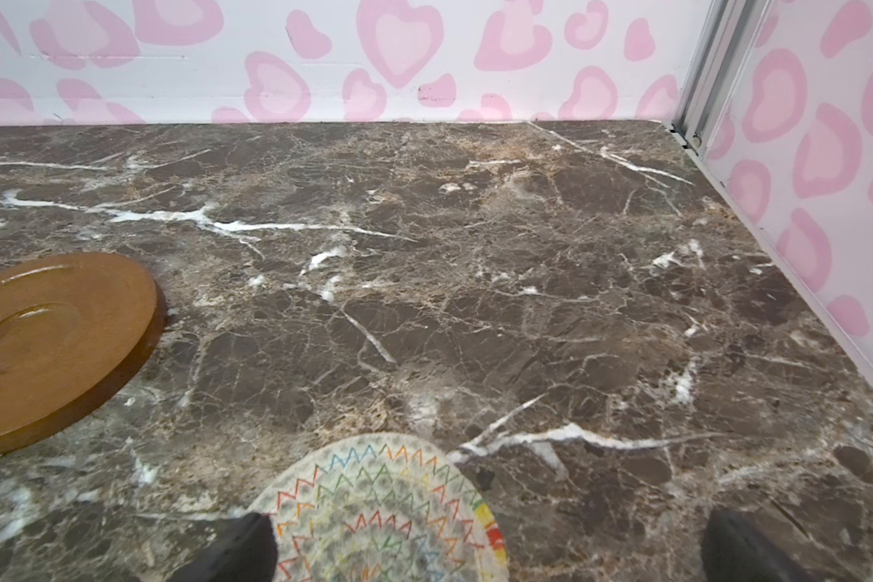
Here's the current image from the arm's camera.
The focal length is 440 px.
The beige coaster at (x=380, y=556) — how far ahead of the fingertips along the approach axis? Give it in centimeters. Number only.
4.1
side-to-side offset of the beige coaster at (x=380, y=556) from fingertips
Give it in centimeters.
left by 3.7
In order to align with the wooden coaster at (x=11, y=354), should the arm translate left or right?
left
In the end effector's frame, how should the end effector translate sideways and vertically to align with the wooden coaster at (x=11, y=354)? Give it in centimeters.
left by 22.4, down by 3.5
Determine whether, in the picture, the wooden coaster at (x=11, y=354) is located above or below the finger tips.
above
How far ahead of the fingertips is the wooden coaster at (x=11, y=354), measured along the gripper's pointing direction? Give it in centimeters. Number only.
11.4
